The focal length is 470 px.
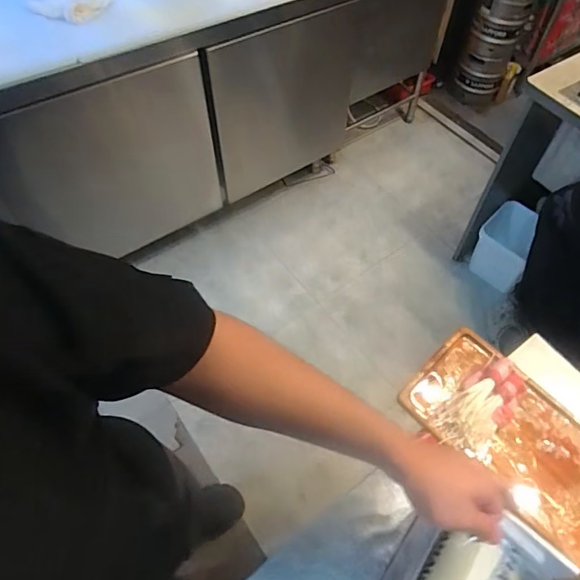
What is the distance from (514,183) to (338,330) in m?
0.817

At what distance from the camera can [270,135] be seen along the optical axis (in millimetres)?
1675

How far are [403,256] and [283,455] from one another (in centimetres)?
88.2

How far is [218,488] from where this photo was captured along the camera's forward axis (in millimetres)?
1413

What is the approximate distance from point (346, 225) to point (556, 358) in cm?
125.2

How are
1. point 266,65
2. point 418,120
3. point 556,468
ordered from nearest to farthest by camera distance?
point 556,468, point 266,65, point 418,120

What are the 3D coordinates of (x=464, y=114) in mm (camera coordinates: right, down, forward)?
(919, -934, 2337)

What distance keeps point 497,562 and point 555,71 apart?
4.189ft

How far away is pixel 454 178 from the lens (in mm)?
2063

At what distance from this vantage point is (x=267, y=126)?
1.630 m

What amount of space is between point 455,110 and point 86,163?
1.835m

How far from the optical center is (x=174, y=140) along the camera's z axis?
1460 mm

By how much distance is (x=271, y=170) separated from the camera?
1.808m

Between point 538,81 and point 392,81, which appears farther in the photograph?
point 392,81

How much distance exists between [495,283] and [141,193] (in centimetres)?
129.4

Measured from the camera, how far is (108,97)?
130.3cm

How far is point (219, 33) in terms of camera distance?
1209 millimetres

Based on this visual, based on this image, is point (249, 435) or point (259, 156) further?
point (259, 156)

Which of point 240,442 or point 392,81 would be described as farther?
point 392,81

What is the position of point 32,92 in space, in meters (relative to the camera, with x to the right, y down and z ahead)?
(-0.584, -0.457, 1.088)

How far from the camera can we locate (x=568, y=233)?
1.169m

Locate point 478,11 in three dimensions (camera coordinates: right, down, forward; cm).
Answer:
(91.8, -136.4, 211.1)

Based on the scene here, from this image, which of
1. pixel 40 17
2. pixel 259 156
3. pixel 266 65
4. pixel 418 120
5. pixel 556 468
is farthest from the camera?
pixel 418 120
